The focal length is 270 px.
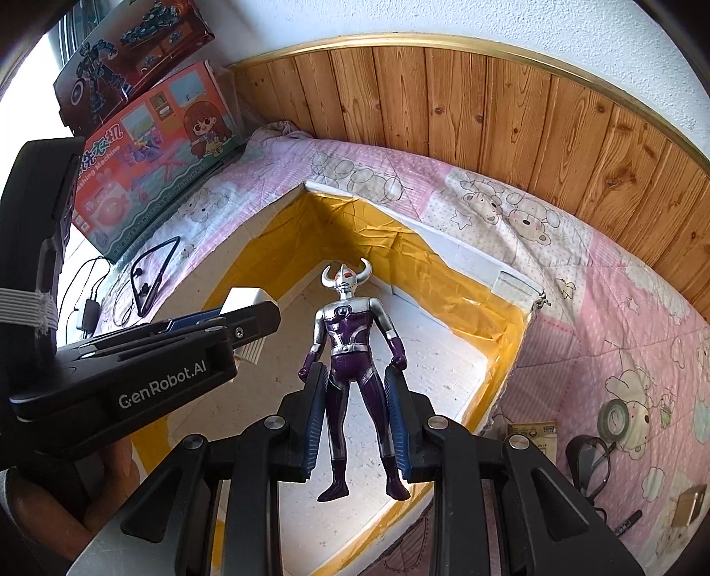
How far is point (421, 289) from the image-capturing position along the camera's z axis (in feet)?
0.809

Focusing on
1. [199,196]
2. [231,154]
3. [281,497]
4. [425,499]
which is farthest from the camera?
[231,154]

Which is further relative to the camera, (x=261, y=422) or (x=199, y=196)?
(x=199, y=196)

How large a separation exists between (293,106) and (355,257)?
46.0 centimetres

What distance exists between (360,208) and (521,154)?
298 mm

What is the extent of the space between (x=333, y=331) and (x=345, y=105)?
0.488m

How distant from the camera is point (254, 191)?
1.490 feet

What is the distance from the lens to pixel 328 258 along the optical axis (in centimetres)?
32.0

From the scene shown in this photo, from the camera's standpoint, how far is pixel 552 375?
0.711 feet

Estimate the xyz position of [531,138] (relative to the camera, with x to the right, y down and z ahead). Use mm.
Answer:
(251, -232, 278)

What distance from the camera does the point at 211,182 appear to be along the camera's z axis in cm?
50.7

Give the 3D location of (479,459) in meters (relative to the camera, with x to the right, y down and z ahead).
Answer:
(0.036, 0.047, 0.065)

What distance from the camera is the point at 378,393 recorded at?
10.8cm

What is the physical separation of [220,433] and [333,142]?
1.706ft

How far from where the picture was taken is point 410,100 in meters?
0.349

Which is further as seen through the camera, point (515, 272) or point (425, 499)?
point (515, 272)

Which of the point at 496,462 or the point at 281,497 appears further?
the point at 281,497

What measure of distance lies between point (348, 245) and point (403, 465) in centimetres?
23.4

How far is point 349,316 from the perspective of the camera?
0.124 metres

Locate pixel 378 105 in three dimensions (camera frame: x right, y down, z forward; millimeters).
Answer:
(41, -343, 390)

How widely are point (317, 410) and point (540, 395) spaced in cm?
23.5

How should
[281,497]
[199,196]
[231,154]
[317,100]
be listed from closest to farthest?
[281,497]
[317,100]
[199,196]
[231,154]

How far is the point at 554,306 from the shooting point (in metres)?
0.248
